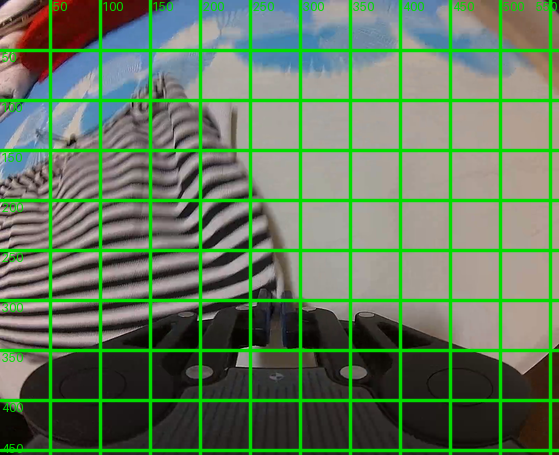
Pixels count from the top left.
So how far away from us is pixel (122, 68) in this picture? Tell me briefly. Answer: Around 14.9 inches.
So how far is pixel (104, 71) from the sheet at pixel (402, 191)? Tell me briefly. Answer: ~24.2 inches
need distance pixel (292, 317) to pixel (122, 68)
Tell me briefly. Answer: Estimated: 22.1 inches.
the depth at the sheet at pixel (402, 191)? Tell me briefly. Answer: Maybe 8.4 inches.
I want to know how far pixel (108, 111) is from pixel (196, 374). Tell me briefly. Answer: Looks like 17.3 inches.
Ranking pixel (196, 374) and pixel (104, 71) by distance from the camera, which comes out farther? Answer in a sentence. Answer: Pixel (104, 71), it's more distant.
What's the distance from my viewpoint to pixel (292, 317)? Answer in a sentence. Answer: It's roughly 4.0 inches from the lens.
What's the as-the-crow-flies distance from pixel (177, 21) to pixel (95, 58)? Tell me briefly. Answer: 10.0 inches
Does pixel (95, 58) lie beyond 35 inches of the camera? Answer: no
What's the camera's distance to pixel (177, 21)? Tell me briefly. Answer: Somewhere near 16.8 inches.
